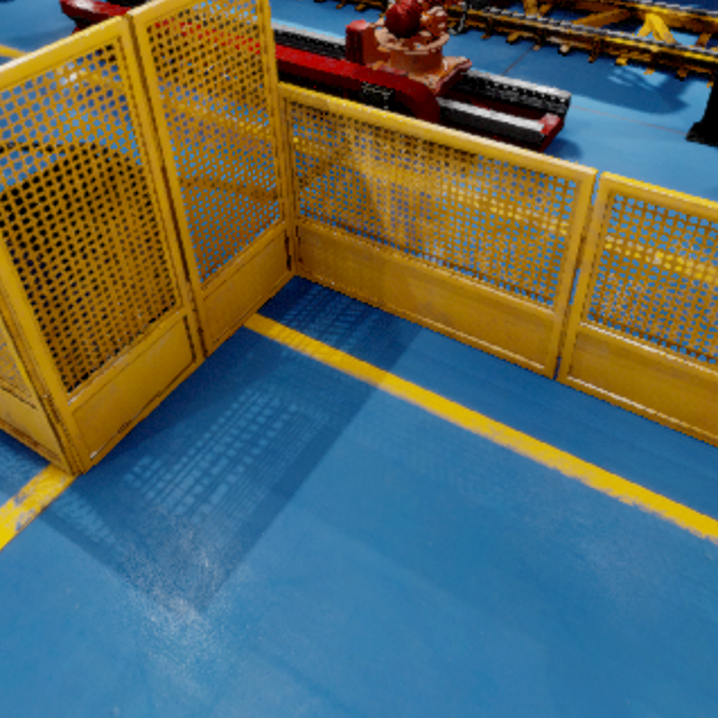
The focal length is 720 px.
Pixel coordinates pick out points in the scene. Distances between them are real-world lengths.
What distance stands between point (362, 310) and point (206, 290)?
112 centimetres

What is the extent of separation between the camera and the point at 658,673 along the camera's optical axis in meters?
3.40

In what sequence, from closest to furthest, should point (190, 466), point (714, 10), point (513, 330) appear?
point (190, 466) → point (513, 330) → point (714, 10)

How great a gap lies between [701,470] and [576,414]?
2.32ft

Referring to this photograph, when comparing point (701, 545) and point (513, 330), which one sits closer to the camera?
point (701, 545)

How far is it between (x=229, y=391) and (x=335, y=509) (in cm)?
105

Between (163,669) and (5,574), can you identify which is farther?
(5,574)

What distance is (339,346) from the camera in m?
4.77

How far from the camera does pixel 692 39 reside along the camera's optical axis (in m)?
7.97

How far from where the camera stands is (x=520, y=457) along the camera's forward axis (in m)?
4.16

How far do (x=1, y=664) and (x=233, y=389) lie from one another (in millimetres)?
1757

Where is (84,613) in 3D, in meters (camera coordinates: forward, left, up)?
(3.66, 1.28, -1.15)

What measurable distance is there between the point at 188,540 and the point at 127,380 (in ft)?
3.12

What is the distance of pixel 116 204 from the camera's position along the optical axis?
353cm

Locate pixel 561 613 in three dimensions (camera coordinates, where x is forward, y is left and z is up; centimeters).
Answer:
(359, -95, -114)

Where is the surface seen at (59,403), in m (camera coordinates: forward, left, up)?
(3.76, 1.50, -0.19)

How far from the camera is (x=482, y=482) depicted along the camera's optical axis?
4.07 metres

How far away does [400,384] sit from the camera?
4537mm

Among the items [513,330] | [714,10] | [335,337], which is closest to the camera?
[513,330]

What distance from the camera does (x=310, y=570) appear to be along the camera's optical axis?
148 inches

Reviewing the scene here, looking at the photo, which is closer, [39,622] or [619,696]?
[619,696]

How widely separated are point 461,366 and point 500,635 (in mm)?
1620

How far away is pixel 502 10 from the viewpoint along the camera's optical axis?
8.06 meters
